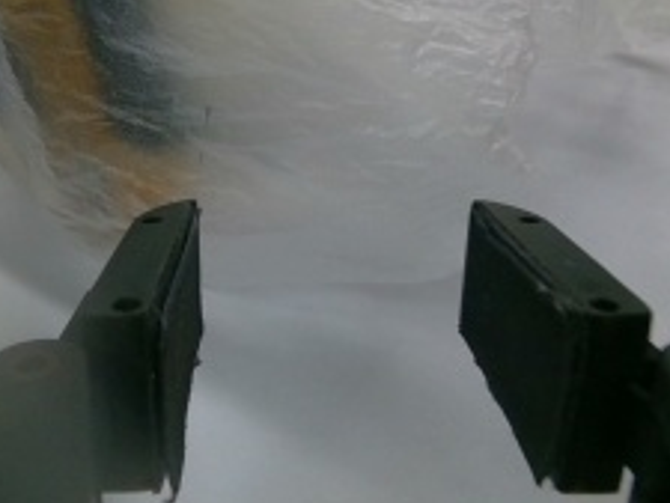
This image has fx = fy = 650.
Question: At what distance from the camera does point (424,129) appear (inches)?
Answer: 6.1 inches

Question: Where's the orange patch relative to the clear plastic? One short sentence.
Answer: The orange patch is under the clear plastic, at the upper left.

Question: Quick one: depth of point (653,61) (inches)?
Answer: 13.0 inches

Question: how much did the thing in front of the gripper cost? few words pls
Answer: Can't tell from the photo.

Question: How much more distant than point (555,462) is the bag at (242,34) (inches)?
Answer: 2.9 inches

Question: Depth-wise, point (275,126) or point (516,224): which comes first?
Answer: Point (516,224)

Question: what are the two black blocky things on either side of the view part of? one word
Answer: gripper

